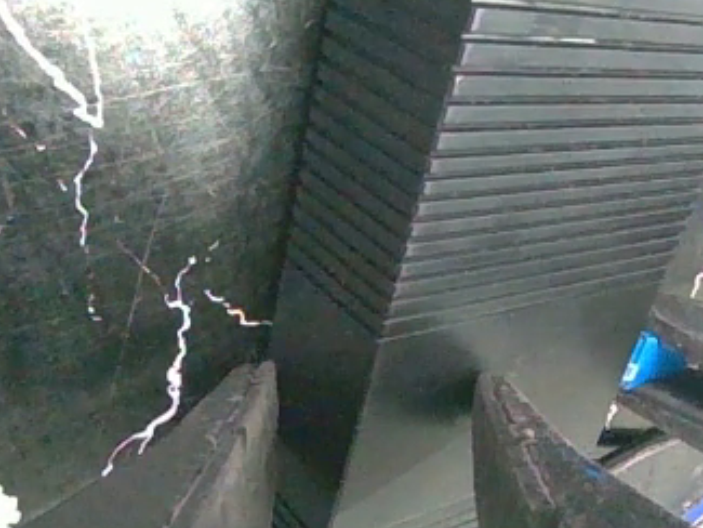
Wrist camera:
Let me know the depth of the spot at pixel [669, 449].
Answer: Estimated at 27.4 cm.
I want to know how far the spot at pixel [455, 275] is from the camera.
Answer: Looks like 13.0 cm.
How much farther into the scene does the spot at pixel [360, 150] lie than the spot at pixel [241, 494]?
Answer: About 2.4 cm further away.
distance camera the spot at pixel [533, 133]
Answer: Roughly 12.5 cm.
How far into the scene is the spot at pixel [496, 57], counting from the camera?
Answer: Estimated at 11.4 cm.
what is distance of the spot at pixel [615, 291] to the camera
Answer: 15.6 cm from the camera.
